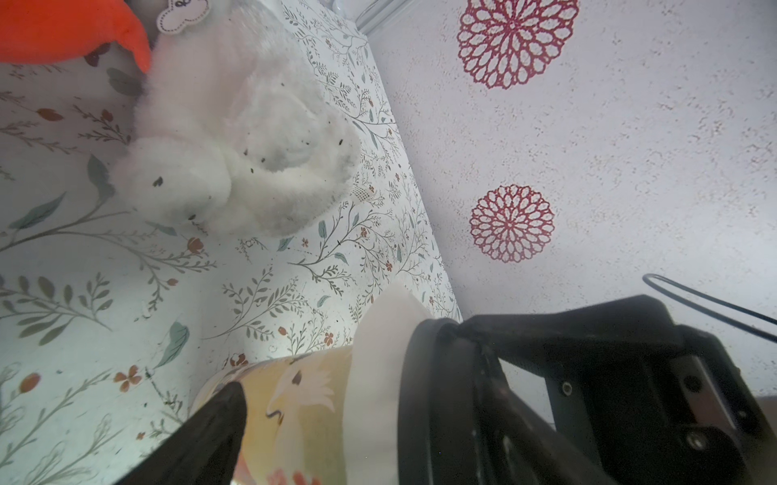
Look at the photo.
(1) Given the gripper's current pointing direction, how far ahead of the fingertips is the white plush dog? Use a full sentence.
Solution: Looking down the gripper's axis, the fingertips are behind the white plush dog by 3.5 inches.
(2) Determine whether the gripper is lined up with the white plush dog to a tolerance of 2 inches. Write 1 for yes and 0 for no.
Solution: 0
